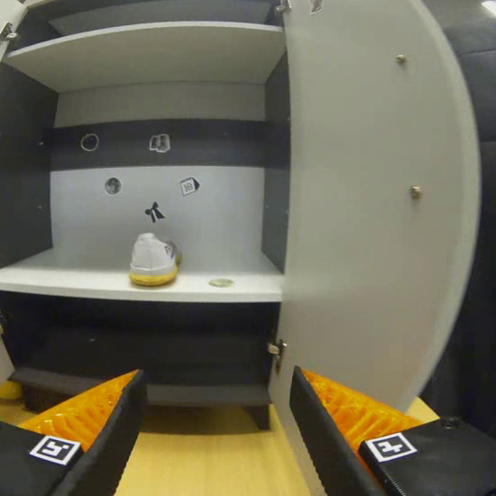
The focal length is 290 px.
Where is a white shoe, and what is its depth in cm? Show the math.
Position in the image: (153, 252)
Endpoints: (132, 256), (176, 264)
Span in the image = √((176 - 132)² + (264 - 256)²) = 45 px
Actual span ≈ 5.8 cm
Depth = focal length × actual span / span in the image = 290 × 5.8 / 45 = 37.4 cm
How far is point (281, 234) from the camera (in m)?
0.460
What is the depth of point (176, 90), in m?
0.545
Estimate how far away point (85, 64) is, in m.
0.388
